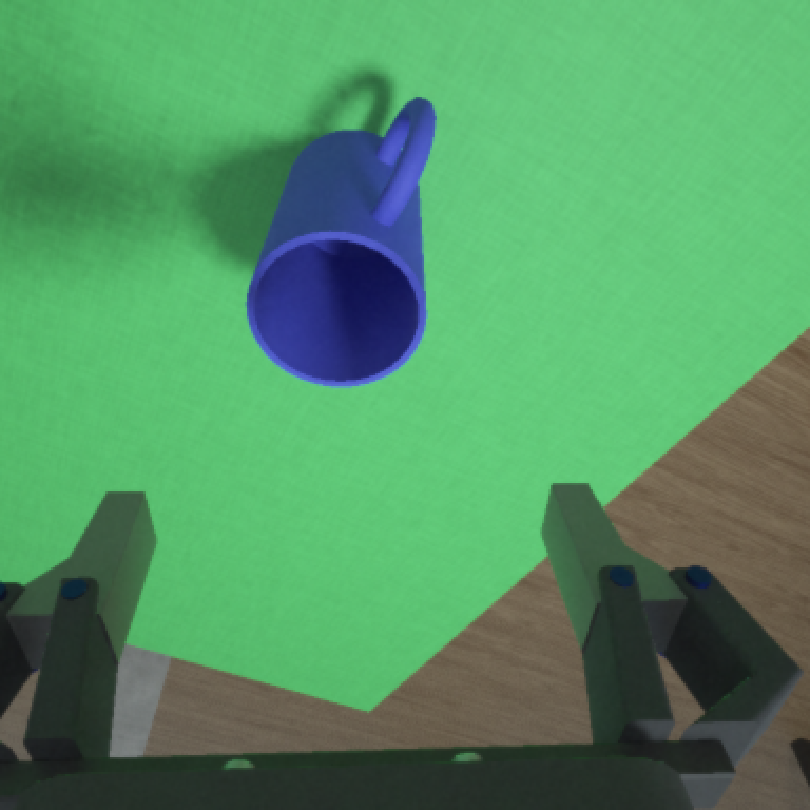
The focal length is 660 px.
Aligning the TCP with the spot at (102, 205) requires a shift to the left.
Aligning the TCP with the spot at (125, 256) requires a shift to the left.
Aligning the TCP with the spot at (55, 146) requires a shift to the left.
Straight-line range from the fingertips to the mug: 20.0 cm.
